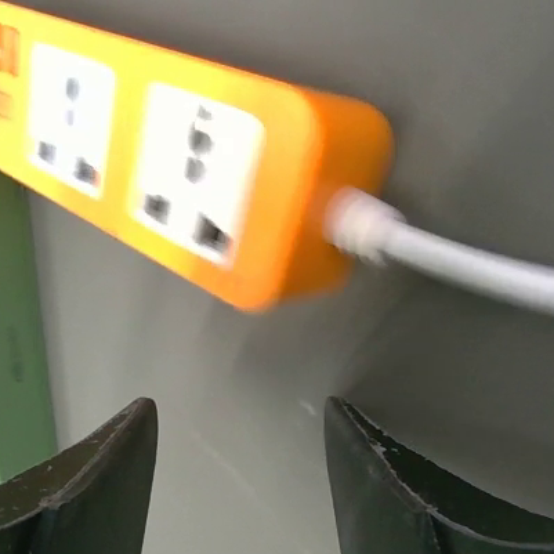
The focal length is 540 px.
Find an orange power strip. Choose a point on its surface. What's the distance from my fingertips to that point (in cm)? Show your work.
Where the fingertips would meet: pixel (242, 409), depth ≈ 14.9 cm
Orange power strip: pixel (210, 165), depth ≈ 12.1 cm
Forward = object depth - fingertip depth = 12.1 - 14.9 = -2.8 cm
Right of the fingertips ≈ -0.6 cm
Down from the fingertips ≈ -5.9 cm
Distance = sqrt(forward^2 + right^2 + down^2) = sqrt((-2.8)^2 + (-0.6)^2 + (-5.9)^2) = 6.6 cm
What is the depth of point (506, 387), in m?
0.122
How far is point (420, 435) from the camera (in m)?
0.138
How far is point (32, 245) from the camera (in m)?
0.227
